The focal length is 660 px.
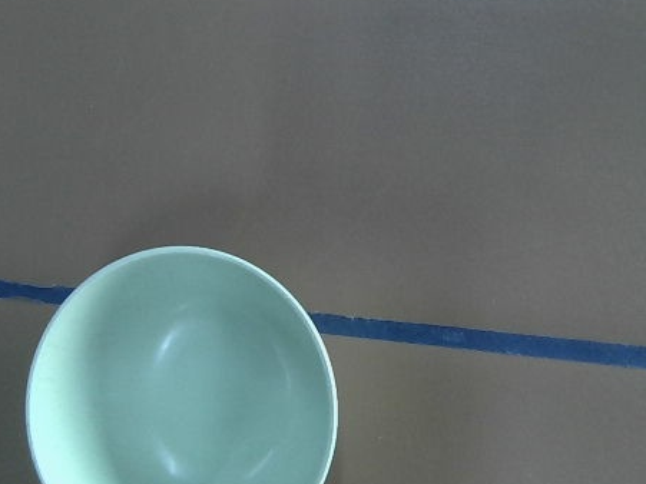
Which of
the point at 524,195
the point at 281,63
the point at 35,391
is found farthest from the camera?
the point at 281,63

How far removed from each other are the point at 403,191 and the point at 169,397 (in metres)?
0.152

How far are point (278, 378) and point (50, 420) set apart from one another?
103 mm

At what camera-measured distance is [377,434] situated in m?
0.315

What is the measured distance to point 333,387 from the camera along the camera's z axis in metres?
0.271

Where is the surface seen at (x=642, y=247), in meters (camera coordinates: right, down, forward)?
(0.146, 0.002, 0.300)

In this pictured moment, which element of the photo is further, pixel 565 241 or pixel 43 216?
pixel 43 216

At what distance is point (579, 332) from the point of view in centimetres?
30.1

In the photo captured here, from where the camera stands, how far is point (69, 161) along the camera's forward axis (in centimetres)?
35.5

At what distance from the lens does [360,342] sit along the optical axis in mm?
320

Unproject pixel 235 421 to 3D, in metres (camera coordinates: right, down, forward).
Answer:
(-0.042, 0.087, 0.321)

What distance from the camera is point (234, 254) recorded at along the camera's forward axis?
33.5 cm

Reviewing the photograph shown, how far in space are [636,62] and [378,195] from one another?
135 millimetres

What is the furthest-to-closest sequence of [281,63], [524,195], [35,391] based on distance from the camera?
[281,63], [524,195], [35,391]

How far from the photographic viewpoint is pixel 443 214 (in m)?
0.317

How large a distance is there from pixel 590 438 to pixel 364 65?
207 mm

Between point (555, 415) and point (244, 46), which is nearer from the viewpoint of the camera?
point (555, 415)

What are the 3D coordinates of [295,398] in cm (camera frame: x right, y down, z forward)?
(-1.3, 7.4, 31.0)

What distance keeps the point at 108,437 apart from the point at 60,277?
0.294ft

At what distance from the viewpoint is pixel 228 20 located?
345 millimetres

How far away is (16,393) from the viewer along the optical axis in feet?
1.145

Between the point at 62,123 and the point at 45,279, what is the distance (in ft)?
0.274

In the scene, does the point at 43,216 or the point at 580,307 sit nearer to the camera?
the point at 580,307
